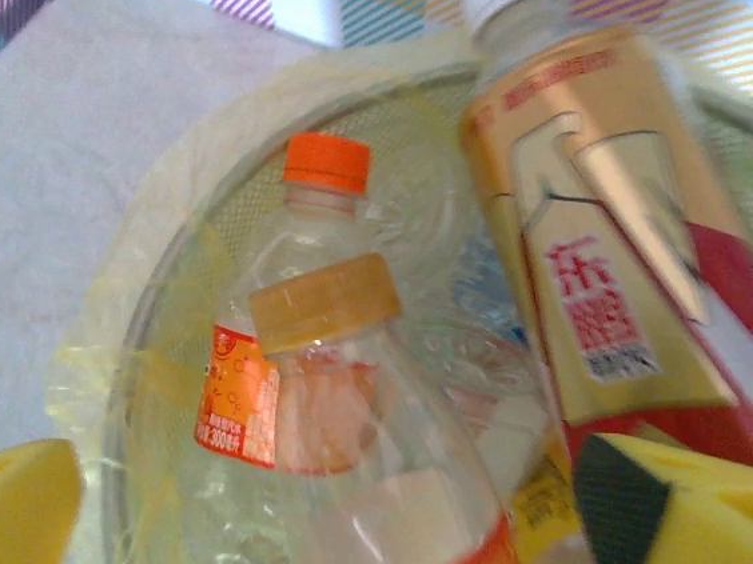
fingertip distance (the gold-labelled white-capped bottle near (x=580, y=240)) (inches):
4
